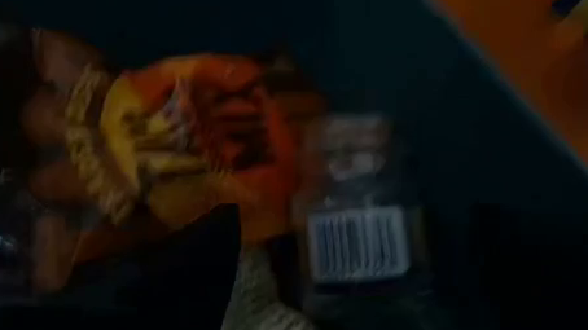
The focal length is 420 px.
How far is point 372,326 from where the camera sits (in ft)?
0.464

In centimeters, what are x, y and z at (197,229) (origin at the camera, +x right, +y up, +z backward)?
(-2.0, -1.3, -8.8)

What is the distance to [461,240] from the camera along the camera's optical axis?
0.430 ft

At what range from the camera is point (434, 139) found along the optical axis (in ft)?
0.434

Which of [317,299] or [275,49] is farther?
[275,49]

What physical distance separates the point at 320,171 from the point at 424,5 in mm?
62

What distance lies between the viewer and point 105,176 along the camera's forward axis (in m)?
0.115

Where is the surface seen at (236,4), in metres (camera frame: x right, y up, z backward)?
(-0.023, 0.064, -0.167)

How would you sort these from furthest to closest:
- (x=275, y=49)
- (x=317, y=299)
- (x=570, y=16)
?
(x=570, y=16) → (x=275, y=49) → (x=317, y=299)

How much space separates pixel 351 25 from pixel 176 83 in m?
0.066

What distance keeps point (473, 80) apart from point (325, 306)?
0.081 m

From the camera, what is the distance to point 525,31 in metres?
0.187

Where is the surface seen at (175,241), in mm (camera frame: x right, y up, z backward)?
(-23, -15, -82)

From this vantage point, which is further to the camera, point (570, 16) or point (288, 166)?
point (570, 16)

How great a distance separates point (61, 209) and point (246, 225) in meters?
0.050

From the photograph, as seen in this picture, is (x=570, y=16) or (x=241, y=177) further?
(x=570, y=16)

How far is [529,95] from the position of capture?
0.608 feet

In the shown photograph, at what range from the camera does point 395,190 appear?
5.25 inches

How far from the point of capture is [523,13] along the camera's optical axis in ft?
0.620

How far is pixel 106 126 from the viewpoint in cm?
12.1

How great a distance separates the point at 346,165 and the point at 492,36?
0.114 metres

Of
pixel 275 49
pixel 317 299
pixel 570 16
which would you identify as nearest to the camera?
pixel 317 299
